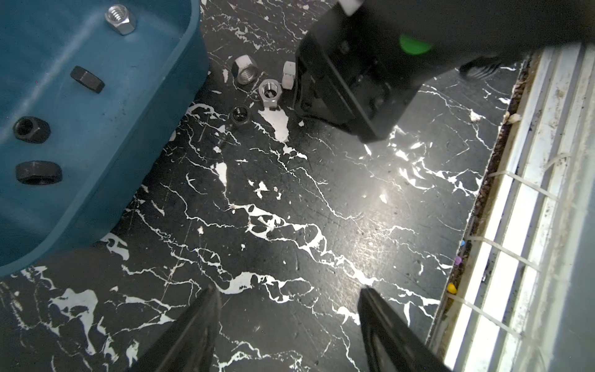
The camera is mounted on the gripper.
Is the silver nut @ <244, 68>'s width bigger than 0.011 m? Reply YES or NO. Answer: YES
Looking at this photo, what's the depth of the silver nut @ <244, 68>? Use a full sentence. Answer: The photo places the silver nut @ <244, 68> at a depth of 0.203 m.
